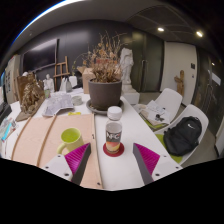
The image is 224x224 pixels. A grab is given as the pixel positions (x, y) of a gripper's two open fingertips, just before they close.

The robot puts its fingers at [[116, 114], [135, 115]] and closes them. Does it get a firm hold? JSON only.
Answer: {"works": false, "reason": "finger_hits_object"}

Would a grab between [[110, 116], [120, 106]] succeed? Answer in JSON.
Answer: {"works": false, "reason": "finger_hits_object"}

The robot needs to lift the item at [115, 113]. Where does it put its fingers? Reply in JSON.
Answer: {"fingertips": [[103, 118], [124, 120]]}

